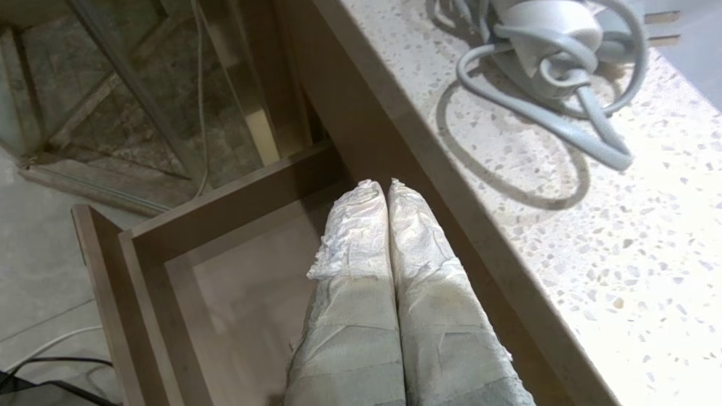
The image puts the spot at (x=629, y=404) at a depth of 7.1in.
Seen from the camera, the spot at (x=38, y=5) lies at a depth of 55.7in.
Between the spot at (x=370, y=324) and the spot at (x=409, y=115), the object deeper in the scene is the spot at (x=409, y=115).
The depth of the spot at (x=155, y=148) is 48.4in.
